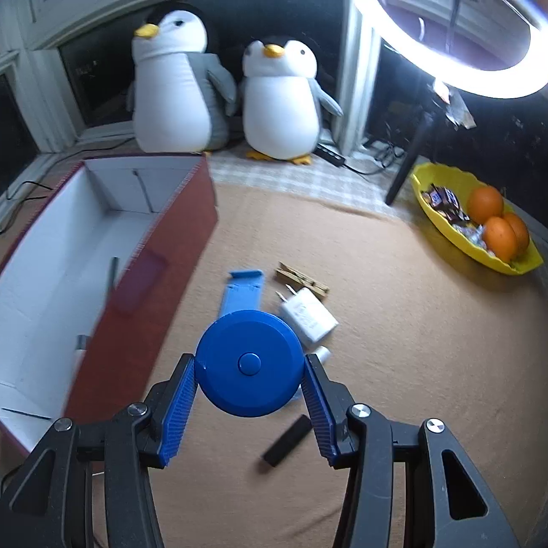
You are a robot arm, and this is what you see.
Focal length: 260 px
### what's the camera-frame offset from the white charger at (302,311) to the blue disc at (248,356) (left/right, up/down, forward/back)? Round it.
left 5 cm; down 1 cm; back 12 cm

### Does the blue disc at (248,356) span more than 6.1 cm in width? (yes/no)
no

